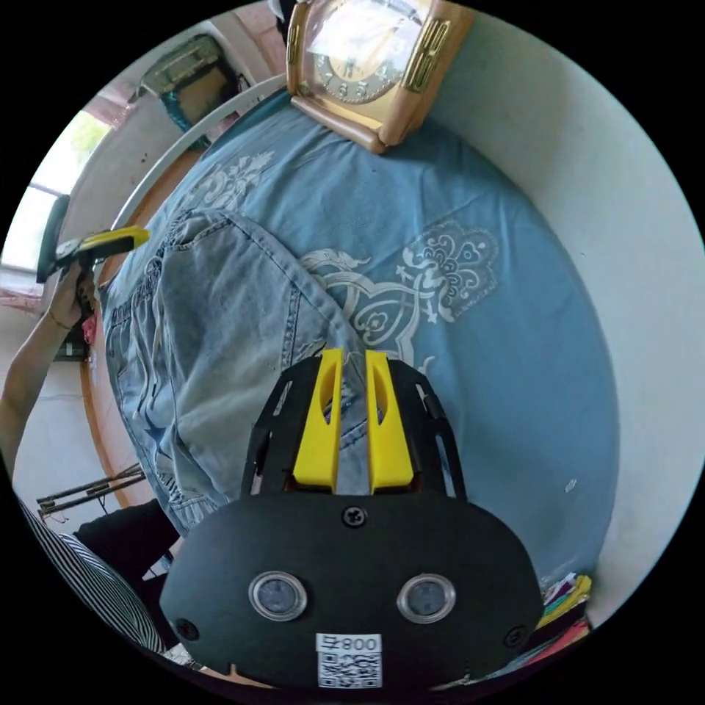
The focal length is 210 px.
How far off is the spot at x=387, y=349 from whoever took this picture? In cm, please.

20.5 cm.

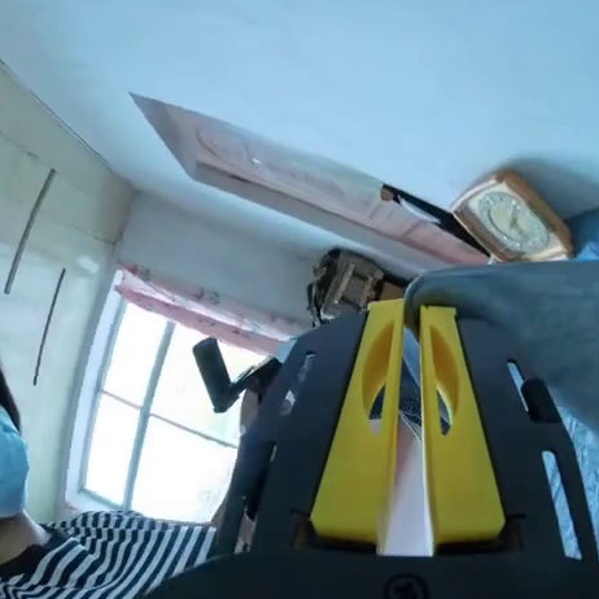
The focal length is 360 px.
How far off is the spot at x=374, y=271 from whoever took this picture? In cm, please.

259.5 cm.

